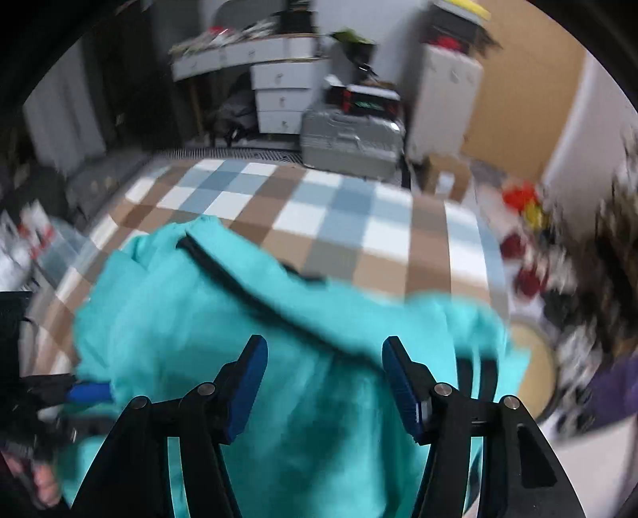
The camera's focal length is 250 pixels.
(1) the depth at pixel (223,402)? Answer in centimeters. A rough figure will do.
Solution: 7 cm
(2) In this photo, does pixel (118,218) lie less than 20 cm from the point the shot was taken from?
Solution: no
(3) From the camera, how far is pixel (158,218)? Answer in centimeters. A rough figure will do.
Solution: 34 cm
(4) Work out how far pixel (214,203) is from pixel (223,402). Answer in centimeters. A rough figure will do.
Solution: 37 cm
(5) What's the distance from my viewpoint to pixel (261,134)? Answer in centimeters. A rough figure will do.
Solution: 133 cm
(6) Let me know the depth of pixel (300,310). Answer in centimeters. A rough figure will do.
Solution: 18 cm
